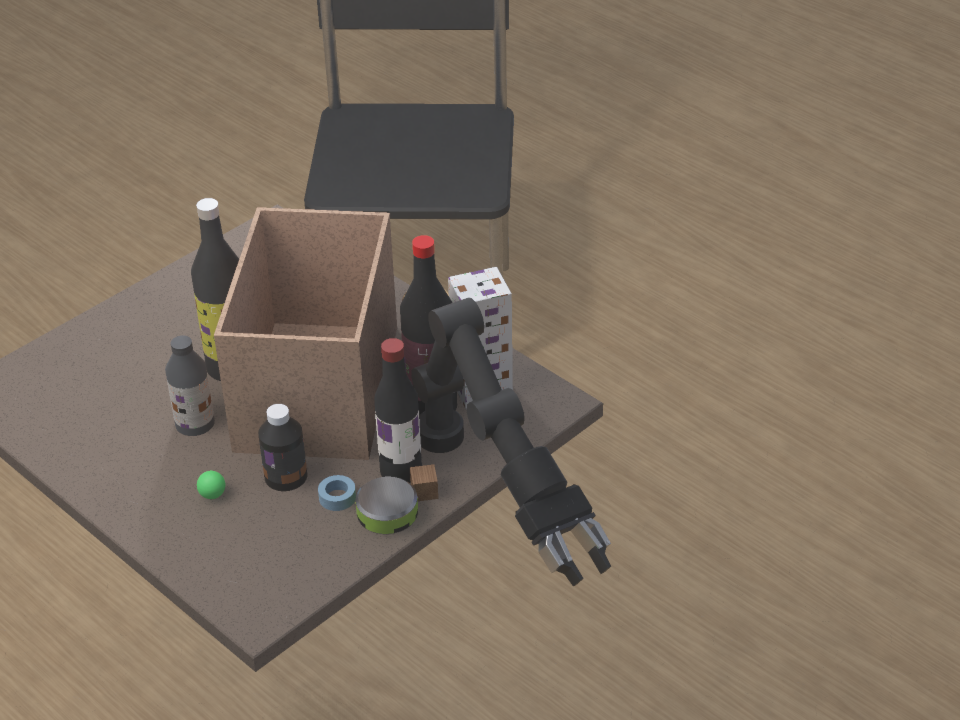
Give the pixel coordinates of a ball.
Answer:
(211, 485)

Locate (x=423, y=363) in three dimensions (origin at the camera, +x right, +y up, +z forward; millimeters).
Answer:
(-81, -5, 2497)

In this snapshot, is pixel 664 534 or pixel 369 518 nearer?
pixel 369 518

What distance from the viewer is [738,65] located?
16.383ft

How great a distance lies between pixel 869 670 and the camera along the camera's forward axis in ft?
10.888

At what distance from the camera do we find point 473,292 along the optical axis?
2479 millimetres

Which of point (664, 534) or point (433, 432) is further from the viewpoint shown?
point (664, 534)

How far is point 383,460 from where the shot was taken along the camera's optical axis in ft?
8.058

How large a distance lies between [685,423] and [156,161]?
1.694m

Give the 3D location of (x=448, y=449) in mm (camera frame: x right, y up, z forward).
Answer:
(-45, -128, 2513)

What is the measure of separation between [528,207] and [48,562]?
1577 millimetres

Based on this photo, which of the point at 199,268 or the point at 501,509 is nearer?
the point at 199,268

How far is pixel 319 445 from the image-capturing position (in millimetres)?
2503

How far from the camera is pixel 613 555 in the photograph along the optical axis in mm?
3558

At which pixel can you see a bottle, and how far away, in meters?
(397, 415), 2.388 meters

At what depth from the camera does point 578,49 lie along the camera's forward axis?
507.9 cm

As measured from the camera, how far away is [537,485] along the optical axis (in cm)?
219.4

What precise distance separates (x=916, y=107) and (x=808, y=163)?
42.4cm

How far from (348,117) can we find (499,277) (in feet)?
5.155
